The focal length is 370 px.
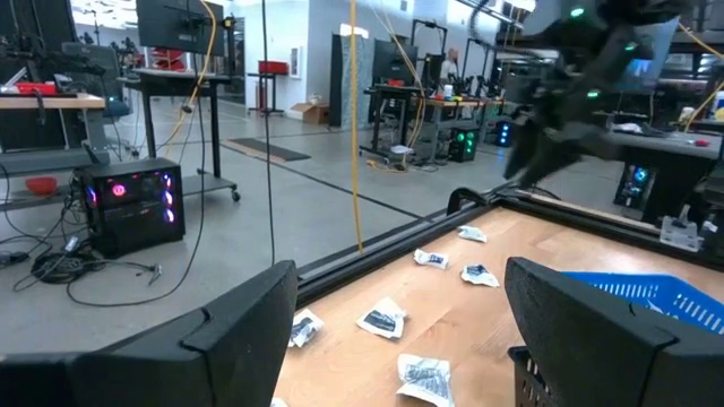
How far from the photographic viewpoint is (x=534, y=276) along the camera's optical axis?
9.0 cm

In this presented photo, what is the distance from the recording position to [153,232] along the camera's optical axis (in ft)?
6.315

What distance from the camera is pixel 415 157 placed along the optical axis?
4071 mm

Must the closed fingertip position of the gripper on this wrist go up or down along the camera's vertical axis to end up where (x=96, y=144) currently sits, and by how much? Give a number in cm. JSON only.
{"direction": "up", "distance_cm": 35.7}

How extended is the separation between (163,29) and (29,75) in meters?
0.683

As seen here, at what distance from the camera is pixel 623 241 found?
0.660m

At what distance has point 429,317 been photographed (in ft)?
1.294

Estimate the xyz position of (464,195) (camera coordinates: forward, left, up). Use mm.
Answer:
(755, -204, 25)

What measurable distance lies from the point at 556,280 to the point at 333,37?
5220 millimetres

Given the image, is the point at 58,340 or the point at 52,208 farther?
the point at 52,208

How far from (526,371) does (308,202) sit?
244.6cm

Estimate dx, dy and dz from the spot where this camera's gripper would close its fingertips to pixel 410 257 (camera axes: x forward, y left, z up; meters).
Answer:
(0.411, -0.054, -0.052)

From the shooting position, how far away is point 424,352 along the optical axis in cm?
34.2

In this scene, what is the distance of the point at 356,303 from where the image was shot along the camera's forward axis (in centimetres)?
40.5

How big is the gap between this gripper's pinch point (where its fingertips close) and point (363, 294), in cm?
32.4

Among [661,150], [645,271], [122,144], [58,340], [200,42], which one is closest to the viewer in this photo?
[645,271]

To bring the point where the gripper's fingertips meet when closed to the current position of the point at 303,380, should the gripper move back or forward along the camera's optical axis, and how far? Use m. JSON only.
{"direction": "forward", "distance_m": 0.190}

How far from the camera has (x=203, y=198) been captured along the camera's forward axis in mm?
2597

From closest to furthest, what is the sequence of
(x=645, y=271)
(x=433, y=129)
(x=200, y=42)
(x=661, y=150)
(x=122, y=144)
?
(x=645, y=271)
(x=661, y=150)
(x=200, y=42)
(x=122, y=144)
(x=433, y=129)

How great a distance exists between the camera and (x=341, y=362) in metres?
0.321

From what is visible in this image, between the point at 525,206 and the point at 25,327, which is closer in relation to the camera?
the point at 525,206

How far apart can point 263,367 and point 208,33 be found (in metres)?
2.566

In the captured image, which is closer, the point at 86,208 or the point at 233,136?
the point at 86,208

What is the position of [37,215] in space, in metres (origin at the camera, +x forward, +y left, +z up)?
(2.165, 1.956, -0.050)

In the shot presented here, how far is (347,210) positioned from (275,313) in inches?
97.67

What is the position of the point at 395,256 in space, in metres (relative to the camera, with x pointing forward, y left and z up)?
(0.513, -0.042, -0.069)

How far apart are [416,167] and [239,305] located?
376.3cm
